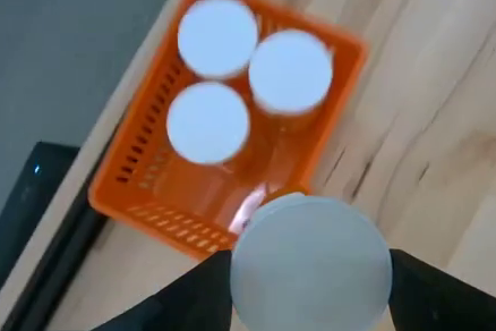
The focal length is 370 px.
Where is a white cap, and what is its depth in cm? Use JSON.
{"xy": [217, 25], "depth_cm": 20.2}
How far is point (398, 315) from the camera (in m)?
0.096
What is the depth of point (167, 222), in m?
0.230
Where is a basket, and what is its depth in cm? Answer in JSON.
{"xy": [188, 202], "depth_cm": 26.2}
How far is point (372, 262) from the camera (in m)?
0.099
